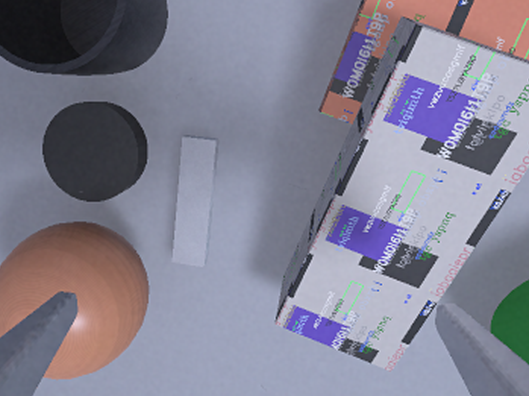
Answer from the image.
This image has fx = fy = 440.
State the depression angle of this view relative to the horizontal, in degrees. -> 76
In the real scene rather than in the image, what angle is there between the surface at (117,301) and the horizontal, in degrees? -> 62
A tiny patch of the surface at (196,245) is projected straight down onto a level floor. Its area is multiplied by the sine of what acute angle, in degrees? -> 90
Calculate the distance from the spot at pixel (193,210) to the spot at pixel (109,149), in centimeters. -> 4.9
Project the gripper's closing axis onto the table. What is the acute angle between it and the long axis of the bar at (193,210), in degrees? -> 85
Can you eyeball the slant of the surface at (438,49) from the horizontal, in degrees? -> 14
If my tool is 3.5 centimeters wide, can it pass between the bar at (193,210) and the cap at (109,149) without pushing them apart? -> No
